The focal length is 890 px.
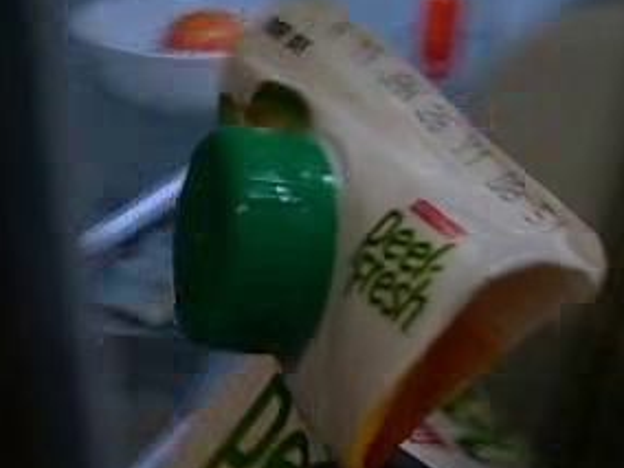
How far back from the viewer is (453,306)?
0.09 meters

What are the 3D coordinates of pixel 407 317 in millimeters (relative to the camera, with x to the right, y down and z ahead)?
(9, 8, 88)

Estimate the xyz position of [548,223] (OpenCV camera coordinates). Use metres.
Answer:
(0.024, -0.001, 0.094)

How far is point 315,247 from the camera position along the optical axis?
0.327ft

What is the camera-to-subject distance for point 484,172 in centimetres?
10.2

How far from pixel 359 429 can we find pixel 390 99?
0.04 metres

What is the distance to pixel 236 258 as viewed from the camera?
0.321 ft

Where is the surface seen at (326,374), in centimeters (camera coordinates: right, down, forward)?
(0.2, 1.6, 9.9)

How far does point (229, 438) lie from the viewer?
0.432 ft

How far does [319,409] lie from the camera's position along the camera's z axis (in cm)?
10.0

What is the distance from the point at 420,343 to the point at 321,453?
0.02 metres

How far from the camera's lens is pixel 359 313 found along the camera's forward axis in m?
0.10

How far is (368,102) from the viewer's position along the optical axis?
11.5cm

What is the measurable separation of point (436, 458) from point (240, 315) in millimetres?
33

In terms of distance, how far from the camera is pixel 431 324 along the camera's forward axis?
0.09 m
